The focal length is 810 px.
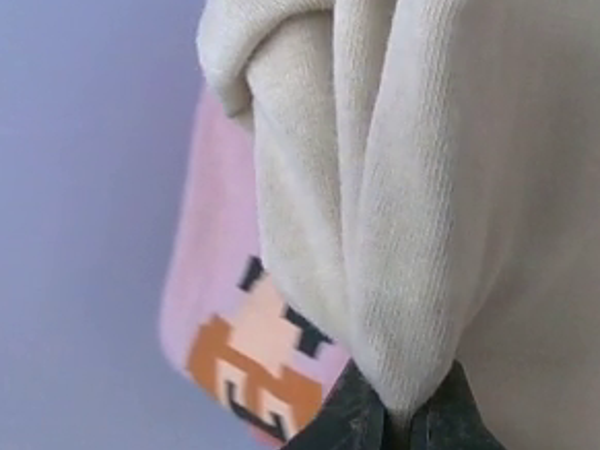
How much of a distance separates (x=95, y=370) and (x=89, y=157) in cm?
10.5

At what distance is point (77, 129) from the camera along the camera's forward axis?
410 millimetres

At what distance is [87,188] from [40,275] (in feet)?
0.154

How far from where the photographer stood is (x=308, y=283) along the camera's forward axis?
0.135 m

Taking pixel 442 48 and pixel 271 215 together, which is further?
pixel 271 215

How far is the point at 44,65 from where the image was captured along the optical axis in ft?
1.310

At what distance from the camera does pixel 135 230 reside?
0.431 m

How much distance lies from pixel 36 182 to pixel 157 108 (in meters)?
0.073

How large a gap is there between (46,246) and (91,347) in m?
0.055

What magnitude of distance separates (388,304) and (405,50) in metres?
0.034

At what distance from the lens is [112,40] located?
41.9 cm

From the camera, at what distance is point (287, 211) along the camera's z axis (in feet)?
0.449

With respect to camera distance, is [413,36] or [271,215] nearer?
[413,36]

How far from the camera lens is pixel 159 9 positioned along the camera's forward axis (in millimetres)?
434

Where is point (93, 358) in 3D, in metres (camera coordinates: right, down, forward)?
(-0.100, 0.067, 0.420)

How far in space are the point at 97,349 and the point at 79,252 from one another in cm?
5.0

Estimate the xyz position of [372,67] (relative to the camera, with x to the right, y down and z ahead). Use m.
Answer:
(0.011, -0.023, 0.122)

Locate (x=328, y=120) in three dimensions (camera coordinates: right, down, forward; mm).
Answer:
(5, -16, 131)

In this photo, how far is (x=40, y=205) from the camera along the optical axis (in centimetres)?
40.1

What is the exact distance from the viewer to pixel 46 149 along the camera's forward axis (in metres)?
0.402
